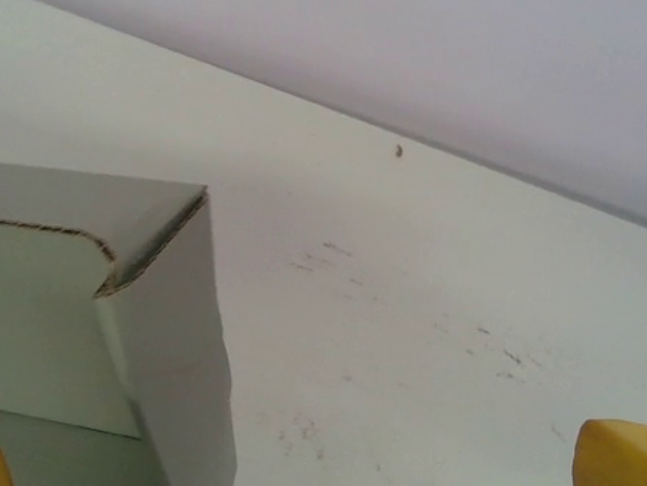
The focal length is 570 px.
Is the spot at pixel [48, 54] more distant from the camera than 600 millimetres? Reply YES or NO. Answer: NO
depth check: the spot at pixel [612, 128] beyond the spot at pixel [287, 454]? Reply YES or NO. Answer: YES
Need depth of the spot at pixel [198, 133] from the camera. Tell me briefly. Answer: About 442 millimetres from the camera.
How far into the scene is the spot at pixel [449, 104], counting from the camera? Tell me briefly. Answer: 483 millimetres or so.
